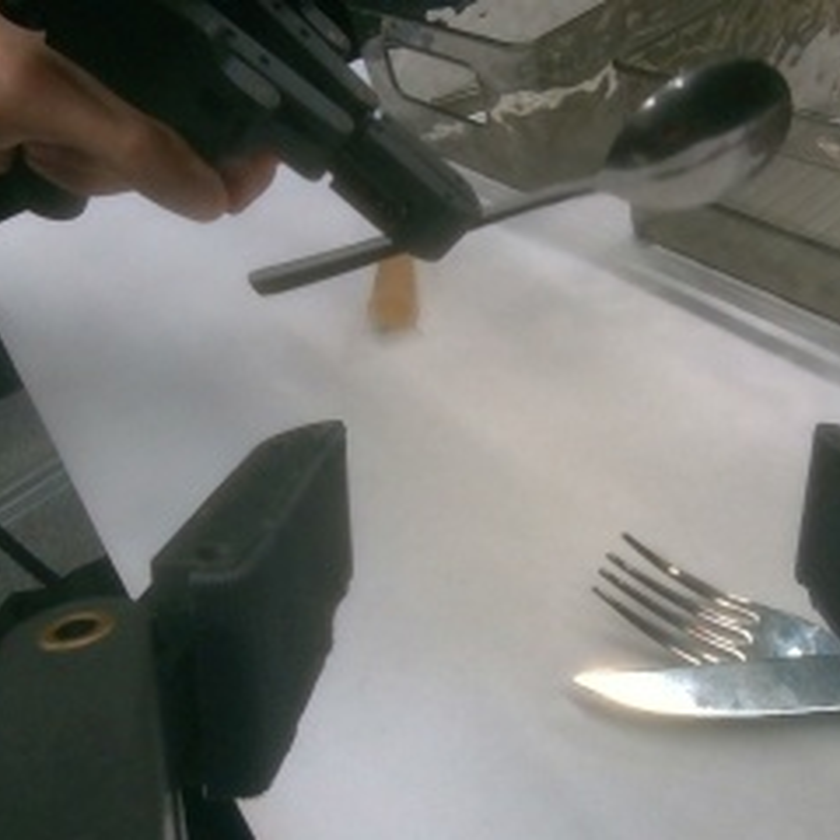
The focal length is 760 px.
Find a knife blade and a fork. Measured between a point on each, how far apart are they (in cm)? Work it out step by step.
Knife blade: pixel (750, 691), depth ≈ 18.7 cm
Fork: pixel (712, 624), depth ≈ 20.4 cm
Difference in the image plane ≈ 1.3 cm
Depth difference = 20.4 - 18.7 = 1.7 cm
Distance = √(difference in the image plane² + depth difference²) = √(1.3² + 1.7²) = 2.1 cm
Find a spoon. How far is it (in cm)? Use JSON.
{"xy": [701, 134], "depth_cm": 20.2}
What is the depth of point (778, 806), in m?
0.17
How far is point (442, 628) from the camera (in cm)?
22.0
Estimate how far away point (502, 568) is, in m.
0.23
